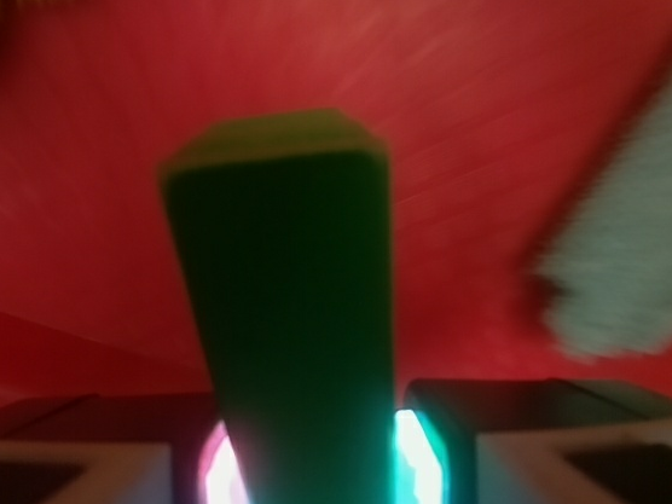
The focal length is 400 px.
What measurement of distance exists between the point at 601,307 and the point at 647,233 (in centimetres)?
1.9

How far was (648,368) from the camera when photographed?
0.12 metres

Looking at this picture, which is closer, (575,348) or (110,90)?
(110,90)

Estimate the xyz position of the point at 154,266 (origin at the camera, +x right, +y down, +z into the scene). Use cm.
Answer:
(-4.1, 0.3, 8.7)

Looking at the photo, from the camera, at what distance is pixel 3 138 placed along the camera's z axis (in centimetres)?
7.1

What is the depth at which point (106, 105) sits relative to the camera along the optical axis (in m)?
0.07

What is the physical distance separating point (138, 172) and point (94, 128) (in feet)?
0.04

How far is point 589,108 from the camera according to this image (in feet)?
0.28

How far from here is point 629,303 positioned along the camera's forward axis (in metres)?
0.09

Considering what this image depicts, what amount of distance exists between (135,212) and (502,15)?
8.2 cm

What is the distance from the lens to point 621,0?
0.249 ft

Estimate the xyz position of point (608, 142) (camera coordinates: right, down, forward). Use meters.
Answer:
(0.060, -0.024, 0.088)

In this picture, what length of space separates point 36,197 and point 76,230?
0.01 meters

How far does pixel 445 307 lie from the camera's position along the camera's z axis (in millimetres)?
100

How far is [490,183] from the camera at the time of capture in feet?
0.29

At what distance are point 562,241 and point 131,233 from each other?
3.61 inches

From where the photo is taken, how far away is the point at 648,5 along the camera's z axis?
3.02 inches

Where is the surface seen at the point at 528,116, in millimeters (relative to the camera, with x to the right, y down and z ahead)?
(40, -28, 84)

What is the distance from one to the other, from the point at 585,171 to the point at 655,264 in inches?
1.06
